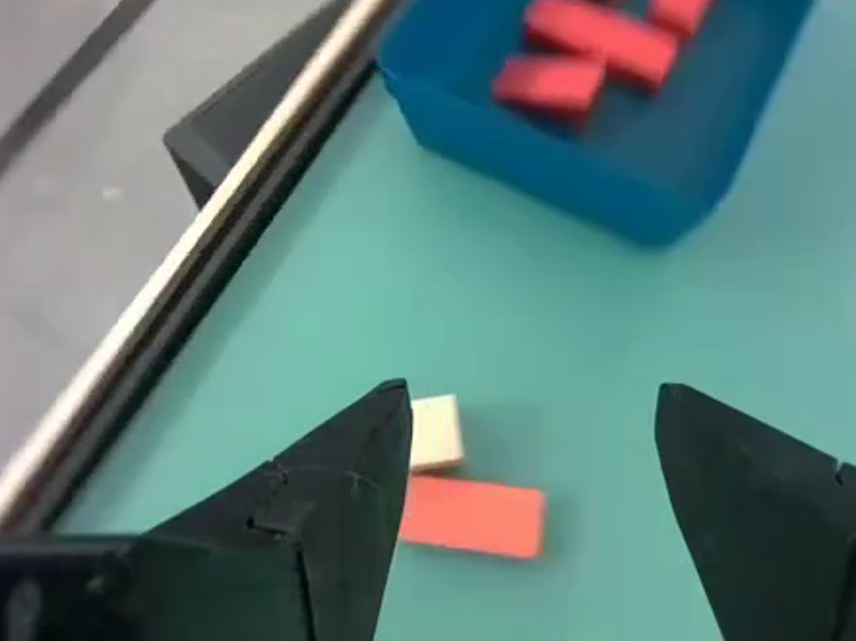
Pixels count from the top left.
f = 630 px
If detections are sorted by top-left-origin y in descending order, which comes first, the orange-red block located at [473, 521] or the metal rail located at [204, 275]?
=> the orange-red block
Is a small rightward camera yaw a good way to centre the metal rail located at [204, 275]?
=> no
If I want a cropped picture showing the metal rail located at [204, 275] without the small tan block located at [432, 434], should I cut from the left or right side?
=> right
